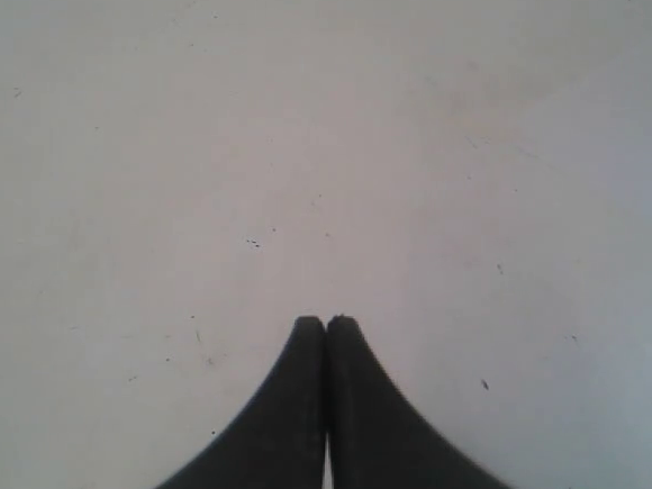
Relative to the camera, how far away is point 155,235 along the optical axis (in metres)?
0.315

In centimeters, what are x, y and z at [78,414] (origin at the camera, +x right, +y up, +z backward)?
(-10.7, -7.3, -24.4)

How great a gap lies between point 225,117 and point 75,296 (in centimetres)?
17.7

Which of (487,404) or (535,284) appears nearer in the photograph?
(487,404)

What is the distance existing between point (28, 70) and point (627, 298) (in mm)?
454

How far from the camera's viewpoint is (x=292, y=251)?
0.312 meters

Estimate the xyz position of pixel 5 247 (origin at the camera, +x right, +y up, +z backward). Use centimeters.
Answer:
(-17.6, -0.2, -30.4)

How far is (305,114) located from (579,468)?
284 millimetres

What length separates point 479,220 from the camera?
0.335m

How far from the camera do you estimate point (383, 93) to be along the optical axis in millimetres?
435

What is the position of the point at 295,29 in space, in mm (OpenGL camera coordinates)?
(-29, 203, -514)

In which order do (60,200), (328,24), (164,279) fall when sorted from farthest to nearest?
1. (328,24)
2. (60,200)
3. (164,279)

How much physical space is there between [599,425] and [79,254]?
0.269 m

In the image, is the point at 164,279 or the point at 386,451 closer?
the point at 386,451

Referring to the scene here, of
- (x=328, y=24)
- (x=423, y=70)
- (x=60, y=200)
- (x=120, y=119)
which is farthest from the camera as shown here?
(x=328, y=24)

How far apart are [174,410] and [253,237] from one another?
10.7cm

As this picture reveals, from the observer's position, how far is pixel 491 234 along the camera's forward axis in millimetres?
328

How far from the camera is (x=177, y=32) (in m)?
0.500

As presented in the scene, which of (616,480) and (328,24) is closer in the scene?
(616,480)

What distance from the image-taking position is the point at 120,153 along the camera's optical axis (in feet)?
1.205

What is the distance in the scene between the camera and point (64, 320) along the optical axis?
0.274m

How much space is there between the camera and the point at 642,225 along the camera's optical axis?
1.109ft

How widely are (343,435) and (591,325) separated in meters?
0.246
